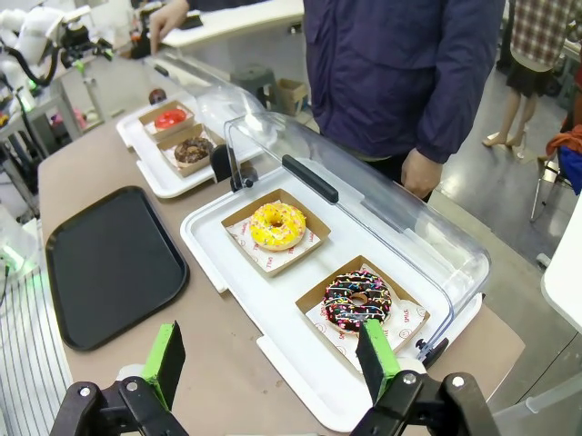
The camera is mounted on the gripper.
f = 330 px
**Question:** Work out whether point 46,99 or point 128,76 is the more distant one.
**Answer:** Point 128,76

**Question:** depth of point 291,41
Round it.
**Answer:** About 215 centimetres

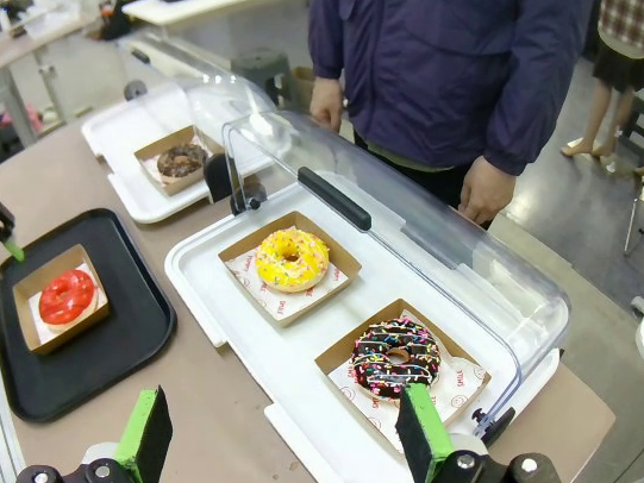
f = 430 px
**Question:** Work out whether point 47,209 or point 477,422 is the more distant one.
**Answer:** Point 47,209

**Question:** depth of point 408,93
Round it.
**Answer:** About 61 centimetres

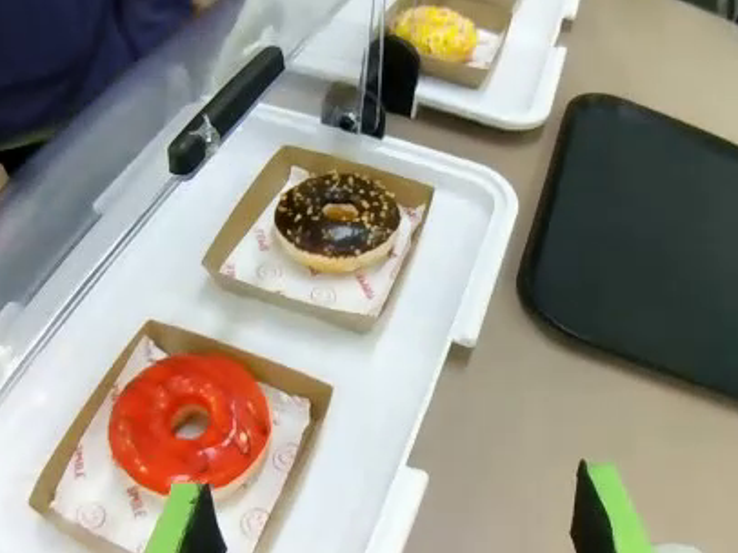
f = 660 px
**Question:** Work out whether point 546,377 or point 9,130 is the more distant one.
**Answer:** Point 9,130

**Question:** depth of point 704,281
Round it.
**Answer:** About 52 centimetres

